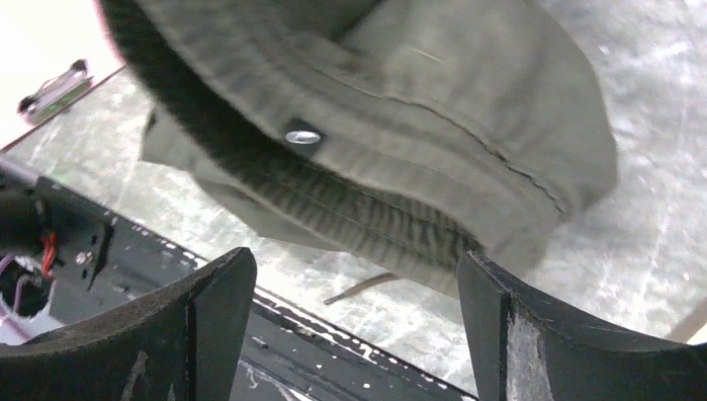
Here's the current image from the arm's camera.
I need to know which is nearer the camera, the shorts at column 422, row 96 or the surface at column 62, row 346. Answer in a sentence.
It's the surface at column 62, row 346.

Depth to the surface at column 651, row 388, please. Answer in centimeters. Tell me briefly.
Roughly 4.6 cm.

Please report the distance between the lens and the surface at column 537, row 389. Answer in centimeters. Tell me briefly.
7.6 cm.

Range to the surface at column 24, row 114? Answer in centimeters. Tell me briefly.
About 46.9 cm.

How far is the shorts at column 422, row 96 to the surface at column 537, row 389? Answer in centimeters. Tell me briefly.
Around 13.4 cm.

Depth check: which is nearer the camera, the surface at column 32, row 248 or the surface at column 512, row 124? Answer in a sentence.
The surface at column 512, row 124 is closest.

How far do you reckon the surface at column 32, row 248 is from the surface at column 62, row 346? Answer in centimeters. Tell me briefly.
Just about 45.8 cm.

